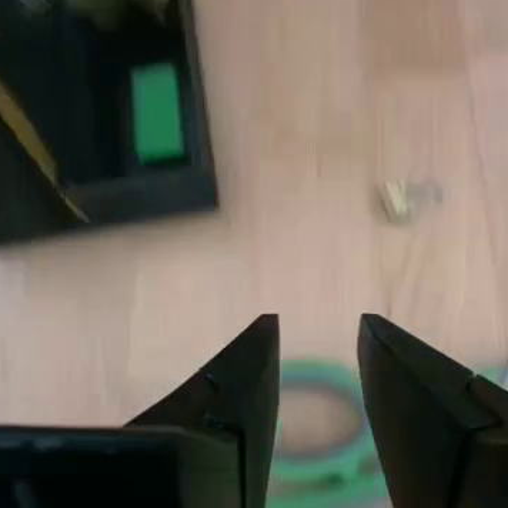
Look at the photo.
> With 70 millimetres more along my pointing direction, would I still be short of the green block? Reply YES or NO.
YES.
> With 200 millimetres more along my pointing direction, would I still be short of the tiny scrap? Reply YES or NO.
NO.
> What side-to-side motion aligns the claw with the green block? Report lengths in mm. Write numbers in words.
Left by fifty-seven millimetres.
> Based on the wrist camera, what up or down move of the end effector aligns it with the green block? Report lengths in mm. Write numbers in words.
Up by forty-six millimetres.
